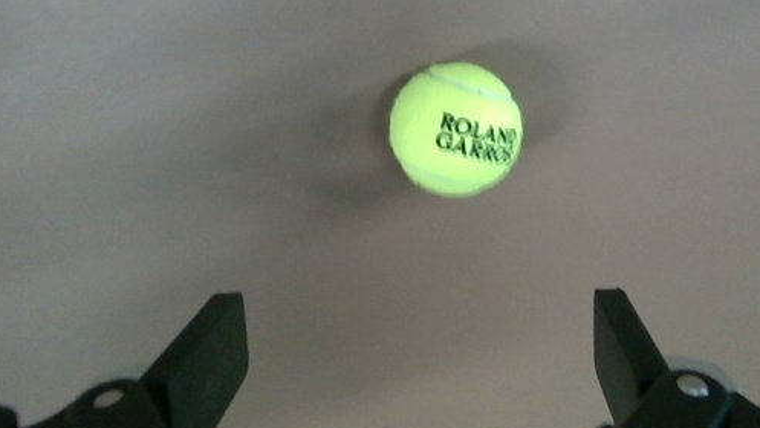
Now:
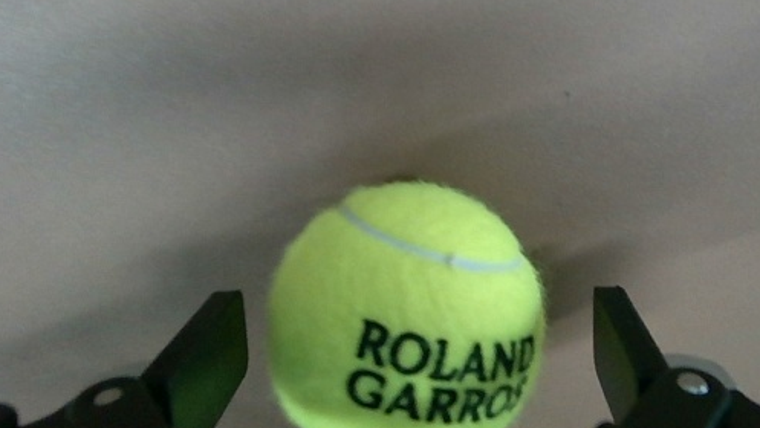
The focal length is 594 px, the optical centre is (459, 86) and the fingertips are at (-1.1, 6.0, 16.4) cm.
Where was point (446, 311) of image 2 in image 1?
[478, 111]
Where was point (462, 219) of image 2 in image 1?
[484, 76]
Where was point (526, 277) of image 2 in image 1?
[513, 105]
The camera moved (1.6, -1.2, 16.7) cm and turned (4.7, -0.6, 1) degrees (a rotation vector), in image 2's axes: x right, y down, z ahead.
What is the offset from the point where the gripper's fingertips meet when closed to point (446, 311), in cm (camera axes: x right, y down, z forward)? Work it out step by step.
Match in image 1: (478, 111)
Lens distortion: small
With the camera's turn undone = (478, 111) rotated by (-4.7, 0.6, -1) degrees = (485, 160)
Shift in y = 160 - 311 = -151 px
Pixels from centre = 160 - 86 = 74 px
Depth = (focal length × move down - pixels from centre × move ahead) / shift = (594 × (-1.2) - 74 × 16.7) / (-151) = (-712.8 - 1235.8) / (-151) = -1948.6 / (-151) = 12.9 cm
Right of the camera = (x - centre x) × depth / focal length = (446 - 459) × 12.9 / 594 = -0.3 cm
Down from the camera = (y - centre y) × depth / focal length = (311 - 86) × 12.9 / 594 = 4.9 cm
Offset = (right, down, depth) - fingertips = (-0.3, 4.9, 12.9) - (-1.1, 6.0, 16.4) = (0.8, -1.1, -3.5) cm
Is that point where the fingertips would close? maybe
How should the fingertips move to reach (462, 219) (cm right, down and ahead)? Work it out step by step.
Match in image 1: (484, 76)
Lens distortion: small
With the camera's turn undone = (484, 76) rotated by (-4.7, 0.6, -1) degrees = (491, 124)
Shift in y = 124 - 219 = -95 px
Pixels from centre = 124 - 86 = 38 px
Depth = (focal length × move down - pixels from centre × move ahead) / shift = (594 × (-1.2) - 38 × 16.7) / (-95) = (-712.8 - 634.6) / (-95) = -1347.4 / (-95) = 14.2 cm
Right of the camera = (x - centre x) × depth / focal length = (462 - 459) × 14.2 / 594 = 0.1 cm
Down from the camera = (y - centre y) × depth / focal length = (219 - 86) × 14.2 / 594 = 3.2 cm
Offset = (right, down, depth) - fingertips = (0.1, 3.2, 14.2) - (-1.1, 6.0, 16.4) = (1.2, -2.8, -2.2) cm
Is that point where the fingertips would close? no
